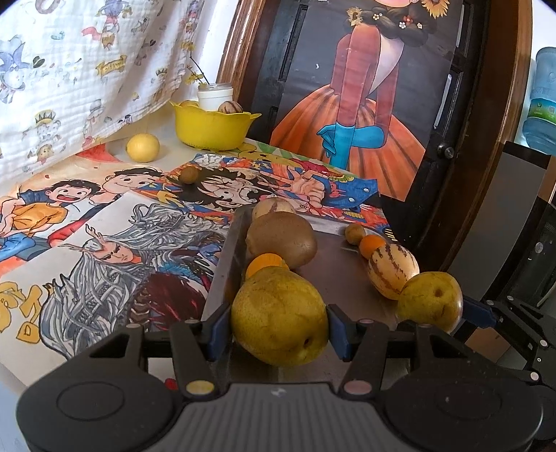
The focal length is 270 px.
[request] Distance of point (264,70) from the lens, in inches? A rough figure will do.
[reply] about 33 inches
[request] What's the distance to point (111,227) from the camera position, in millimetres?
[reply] about 227 millimetres
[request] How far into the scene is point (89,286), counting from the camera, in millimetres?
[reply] about 150 millimetres
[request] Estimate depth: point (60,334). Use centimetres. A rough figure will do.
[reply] about 10 centimetres
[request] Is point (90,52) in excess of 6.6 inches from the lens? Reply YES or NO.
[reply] YES
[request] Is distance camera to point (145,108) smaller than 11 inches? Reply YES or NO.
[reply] NO
